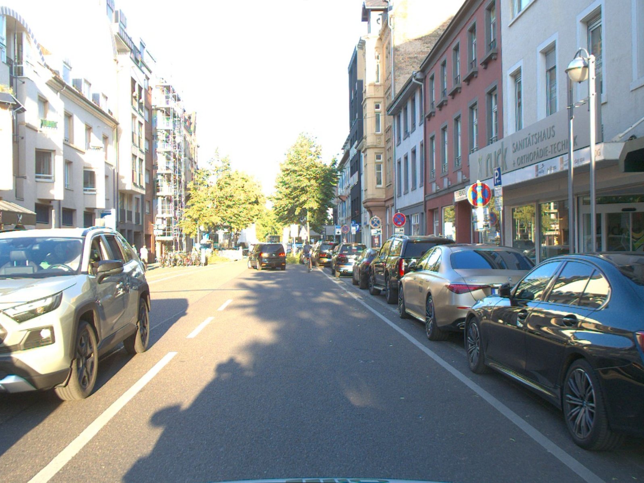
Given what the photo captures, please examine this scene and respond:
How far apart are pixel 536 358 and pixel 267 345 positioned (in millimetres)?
4473

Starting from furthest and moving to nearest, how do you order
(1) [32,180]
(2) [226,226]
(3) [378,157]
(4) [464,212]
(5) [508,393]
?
(2) [226,226] → (3) [378,157] → (1) [32,180] → (4) [464,212] → (5) [508,393]

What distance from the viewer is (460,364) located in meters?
8.23

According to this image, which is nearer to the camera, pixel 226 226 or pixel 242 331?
pixel 242 331

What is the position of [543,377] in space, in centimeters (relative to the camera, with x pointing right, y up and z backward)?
(208, -121, -618)

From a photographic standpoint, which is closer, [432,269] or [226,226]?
[432,269]

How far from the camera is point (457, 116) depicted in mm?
26726

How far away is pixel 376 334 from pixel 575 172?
6.51 meters

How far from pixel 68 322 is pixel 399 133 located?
1452 inches

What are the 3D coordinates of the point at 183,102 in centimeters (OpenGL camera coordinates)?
(-1477, 1418, -6899)

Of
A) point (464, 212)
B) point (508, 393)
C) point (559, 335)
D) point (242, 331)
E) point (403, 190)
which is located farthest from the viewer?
point (403, 190)

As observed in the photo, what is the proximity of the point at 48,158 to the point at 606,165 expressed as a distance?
31.0 metres

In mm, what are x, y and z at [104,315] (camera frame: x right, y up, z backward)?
(-2322, -753, -6885)

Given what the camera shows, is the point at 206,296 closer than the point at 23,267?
No

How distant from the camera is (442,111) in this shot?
29.3 meters

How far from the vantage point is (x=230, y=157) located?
214 feet

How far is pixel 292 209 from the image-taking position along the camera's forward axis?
215 feet

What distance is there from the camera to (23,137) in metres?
32.1

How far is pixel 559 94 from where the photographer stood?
54.6 feet

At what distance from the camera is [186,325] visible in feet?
39.0

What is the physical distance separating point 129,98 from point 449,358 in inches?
1813

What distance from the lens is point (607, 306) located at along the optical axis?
493cm

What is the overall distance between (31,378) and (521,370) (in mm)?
4626
